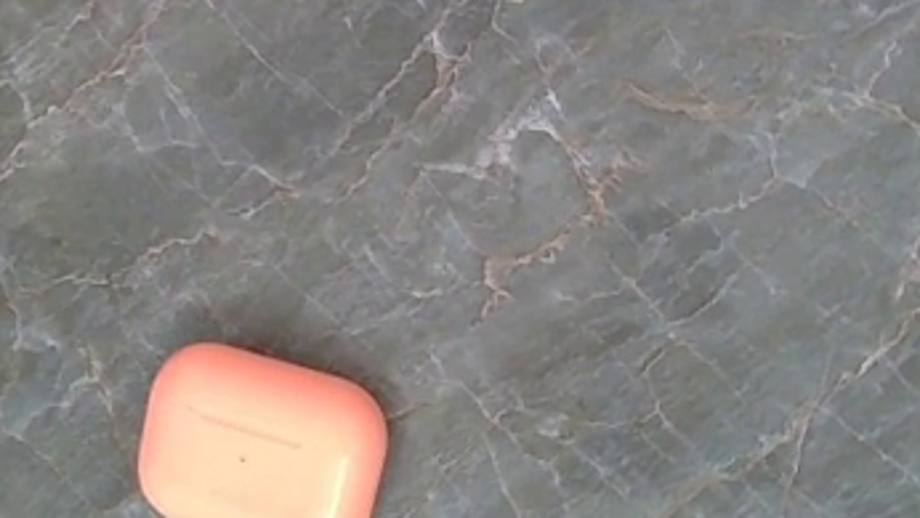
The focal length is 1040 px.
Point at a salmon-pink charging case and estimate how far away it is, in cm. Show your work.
Location: (261, 447)
Edge pixels: (147, 422), (375, 486)
Size in pixels = √((375 − 147)² + (486 − 422)²) = 237 px
True size ≈ 5.7 cm
Distance from the camera = focal length × true size / size in pixels = 1040 × 5.7 / 237 = 25.0 cm
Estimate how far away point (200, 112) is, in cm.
27.3
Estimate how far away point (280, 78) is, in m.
0.266
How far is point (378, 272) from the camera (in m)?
0.257
